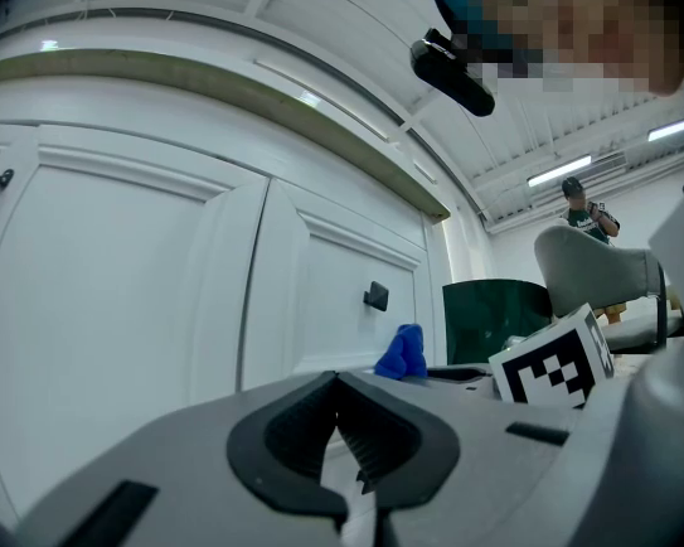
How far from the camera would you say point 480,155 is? 232.4 cm
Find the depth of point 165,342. 9.9 cm
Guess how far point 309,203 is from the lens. 19.8 cm
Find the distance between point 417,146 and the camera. 221.8 cm
